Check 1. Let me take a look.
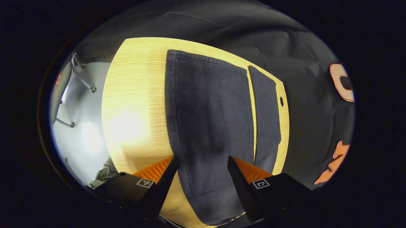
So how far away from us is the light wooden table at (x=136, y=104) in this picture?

5.1 in.

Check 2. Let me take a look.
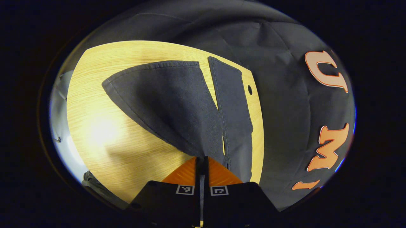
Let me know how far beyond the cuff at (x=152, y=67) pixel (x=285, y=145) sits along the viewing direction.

Something like 13.8 in.

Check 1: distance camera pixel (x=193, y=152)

Depth: 6.4 in.

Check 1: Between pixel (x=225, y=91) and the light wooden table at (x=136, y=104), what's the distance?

Just about 6.9 in.

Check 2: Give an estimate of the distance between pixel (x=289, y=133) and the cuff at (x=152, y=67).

The distance is about 28.6 in.

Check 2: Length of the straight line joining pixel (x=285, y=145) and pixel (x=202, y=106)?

That's roughly 26.0 in.

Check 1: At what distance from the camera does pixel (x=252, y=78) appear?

Around 10.8 in.

